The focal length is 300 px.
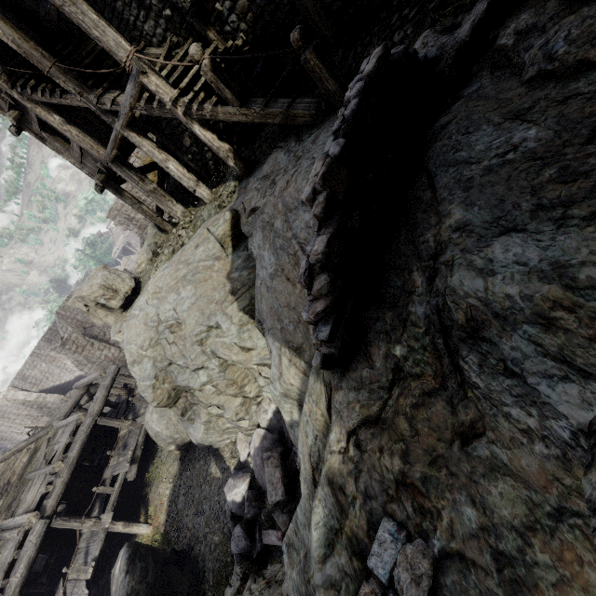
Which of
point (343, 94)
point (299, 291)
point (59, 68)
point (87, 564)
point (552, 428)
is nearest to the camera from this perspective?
point (552, 428)

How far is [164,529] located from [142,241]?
2406 centimetres

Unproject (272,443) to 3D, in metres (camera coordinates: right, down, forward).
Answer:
(-0.72, 4.12, 8.41)

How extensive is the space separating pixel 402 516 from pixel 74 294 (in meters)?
13.7

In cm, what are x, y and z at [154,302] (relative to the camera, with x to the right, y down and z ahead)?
(-494, 14, 1023)

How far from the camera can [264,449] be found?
837 centimetres

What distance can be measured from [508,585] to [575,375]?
855 millimetres

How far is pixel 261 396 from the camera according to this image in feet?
30.5

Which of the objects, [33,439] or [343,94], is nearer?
[343,94]

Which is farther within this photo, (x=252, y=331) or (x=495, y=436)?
(x=252, y=331)

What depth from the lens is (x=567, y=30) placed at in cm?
211

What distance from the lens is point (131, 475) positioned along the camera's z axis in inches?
568

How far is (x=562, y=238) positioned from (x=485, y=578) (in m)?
1.58

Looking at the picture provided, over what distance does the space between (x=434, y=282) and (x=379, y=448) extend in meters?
1.10

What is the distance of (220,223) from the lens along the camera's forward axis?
310 inches

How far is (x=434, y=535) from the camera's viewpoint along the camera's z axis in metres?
1.33

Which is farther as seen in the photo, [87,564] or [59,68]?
[87,564]

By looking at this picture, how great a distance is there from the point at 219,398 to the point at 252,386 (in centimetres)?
147

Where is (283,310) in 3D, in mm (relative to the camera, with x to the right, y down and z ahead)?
(-237, 207, 4902)

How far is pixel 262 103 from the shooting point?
604 centimetres

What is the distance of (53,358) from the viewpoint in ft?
117

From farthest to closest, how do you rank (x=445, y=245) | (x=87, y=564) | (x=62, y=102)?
(x=87, y=564)
(x=62, y=102)
(x=445, y=245)

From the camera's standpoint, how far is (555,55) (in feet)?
6.96
